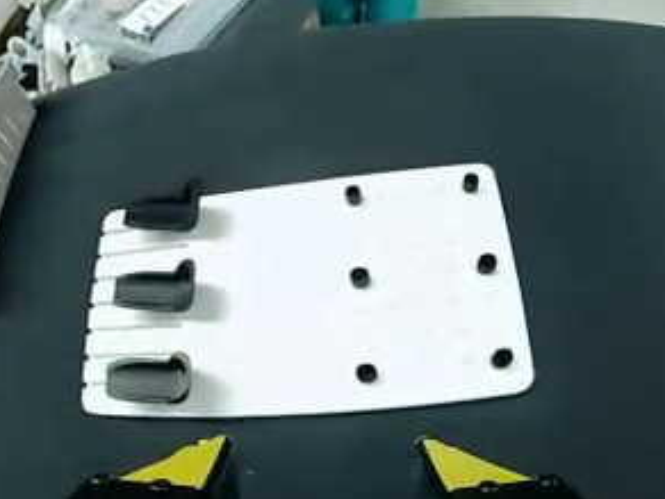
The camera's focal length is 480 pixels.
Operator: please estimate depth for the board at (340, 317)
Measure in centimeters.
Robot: approximately 29.4 centimeters
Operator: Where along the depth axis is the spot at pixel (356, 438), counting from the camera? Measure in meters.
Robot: approximately 0.269 meters
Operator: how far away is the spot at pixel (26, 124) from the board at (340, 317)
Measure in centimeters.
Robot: approximately 41.1 centimeters
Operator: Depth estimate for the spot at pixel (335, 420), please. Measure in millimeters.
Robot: approximately 276 millimeters
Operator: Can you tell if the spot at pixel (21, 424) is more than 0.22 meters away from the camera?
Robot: yes
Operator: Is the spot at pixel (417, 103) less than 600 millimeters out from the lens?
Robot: yes
